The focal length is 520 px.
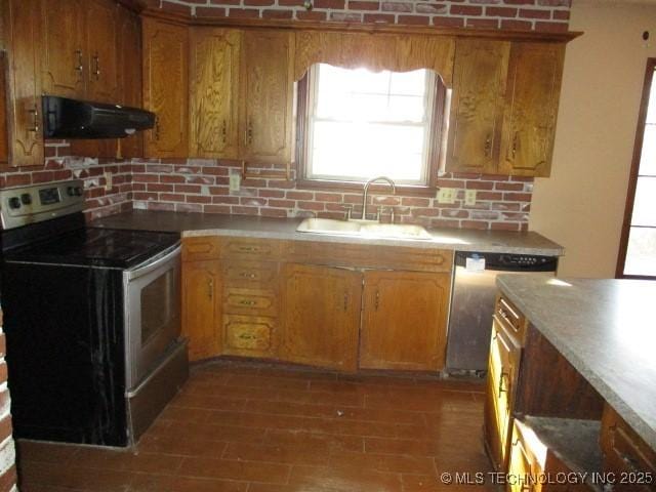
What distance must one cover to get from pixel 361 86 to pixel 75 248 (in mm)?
2121

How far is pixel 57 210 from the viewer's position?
2711 mm

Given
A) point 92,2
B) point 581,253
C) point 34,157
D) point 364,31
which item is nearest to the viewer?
point 34,157

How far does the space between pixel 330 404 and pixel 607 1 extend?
3182 mm

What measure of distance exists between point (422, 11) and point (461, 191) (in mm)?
1202

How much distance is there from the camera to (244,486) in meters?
2.17

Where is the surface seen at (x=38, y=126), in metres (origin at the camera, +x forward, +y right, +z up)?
(2.21, -1.23, 0.51)

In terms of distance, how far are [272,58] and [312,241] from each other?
1.20 metres

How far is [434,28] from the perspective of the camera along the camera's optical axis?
3162 millimetres

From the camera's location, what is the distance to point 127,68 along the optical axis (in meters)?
3.02

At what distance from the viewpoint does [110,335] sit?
2.34 meters

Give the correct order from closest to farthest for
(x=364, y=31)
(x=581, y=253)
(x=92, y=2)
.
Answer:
1. (x=92, y=2)
2. (x=364, y=31)
3. (x=581, y=253)

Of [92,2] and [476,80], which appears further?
[476,80]

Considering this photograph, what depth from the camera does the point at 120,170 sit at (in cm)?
353

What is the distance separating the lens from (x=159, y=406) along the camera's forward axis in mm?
2707

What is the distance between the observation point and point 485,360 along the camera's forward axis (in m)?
3.19

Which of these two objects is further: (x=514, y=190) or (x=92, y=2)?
(x=514, y=190)

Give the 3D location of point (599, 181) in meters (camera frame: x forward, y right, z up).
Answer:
(3.72, 1.94, 0.46)

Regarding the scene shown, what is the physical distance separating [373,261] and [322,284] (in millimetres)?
339

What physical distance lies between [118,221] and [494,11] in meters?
2.75

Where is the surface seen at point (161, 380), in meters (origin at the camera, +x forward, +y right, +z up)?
(2.71, -0.87, -0.70)

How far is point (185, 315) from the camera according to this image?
10.3 feet

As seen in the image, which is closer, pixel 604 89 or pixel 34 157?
pixel 34 157
